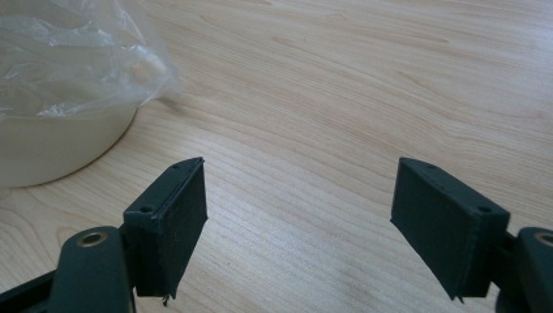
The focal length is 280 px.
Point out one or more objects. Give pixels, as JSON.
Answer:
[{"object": "clear plastic liner", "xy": [71, 59]}]

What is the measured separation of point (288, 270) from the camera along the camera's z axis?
146 mm

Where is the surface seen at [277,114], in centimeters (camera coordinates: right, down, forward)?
(0.1, -3.1, 20.6)

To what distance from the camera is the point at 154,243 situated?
66 millimetres

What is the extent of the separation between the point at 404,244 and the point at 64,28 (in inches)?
8.12

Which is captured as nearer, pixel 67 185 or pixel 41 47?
pixel 41 47

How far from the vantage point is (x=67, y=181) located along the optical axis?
188mm

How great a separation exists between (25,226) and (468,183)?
268mm

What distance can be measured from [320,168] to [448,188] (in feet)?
0.340

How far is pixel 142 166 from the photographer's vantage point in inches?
7.50

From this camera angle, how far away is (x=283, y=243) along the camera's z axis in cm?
15.4

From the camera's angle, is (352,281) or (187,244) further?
(352,281)

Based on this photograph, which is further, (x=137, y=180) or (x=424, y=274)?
(x=137, y=180)

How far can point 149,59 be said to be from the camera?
190mm

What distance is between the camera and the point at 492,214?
0.210 feet

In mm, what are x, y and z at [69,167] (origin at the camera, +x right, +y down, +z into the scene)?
(-135, 8, 185)

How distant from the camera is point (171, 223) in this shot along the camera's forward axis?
0.070m

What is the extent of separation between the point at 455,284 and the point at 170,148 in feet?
0.583
